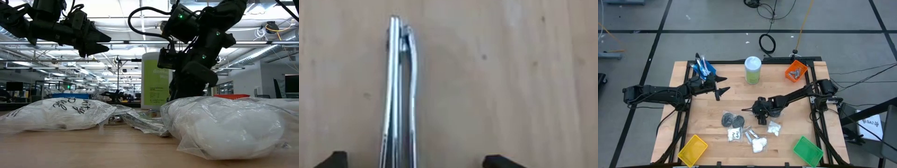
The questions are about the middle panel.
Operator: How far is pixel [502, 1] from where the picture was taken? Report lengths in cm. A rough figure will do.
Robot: 11 cm
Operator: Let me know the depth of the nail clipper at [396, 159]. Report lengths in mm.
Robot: 96 mm
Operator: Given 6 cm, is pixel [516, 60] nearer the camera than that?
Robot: no
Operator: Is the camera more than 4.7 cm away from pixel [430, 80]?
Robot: yes
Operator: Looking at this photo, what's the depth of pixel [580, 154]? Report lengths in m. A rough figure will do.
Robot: 0.11 m
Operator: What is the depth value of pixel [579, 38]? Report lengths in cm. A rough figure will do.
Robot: 11 cm
